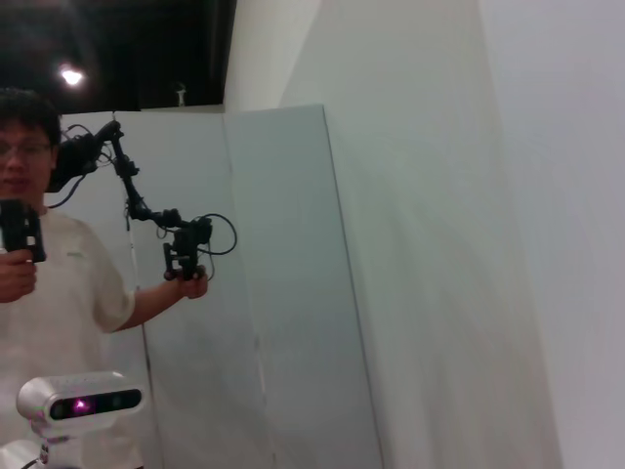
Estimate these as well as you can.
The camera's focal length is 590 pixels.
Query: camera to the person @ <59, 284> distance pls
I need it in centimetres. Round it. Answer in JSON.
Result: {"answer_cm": 127}
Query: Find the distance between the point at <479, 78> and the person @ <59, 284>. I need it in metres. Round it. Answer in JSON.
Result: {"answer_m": 0.95}
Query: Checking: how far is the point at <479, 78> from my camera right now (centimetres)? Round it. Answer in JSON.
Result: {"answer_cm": 107}
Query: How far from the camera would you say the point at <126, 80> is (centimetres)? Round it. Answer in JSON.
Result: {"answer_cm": 459}
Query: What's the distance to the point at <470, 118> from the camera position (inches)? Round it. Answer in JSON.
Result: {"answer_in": 44}
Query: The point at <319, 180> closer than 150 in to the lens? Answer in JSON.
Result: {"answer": true}
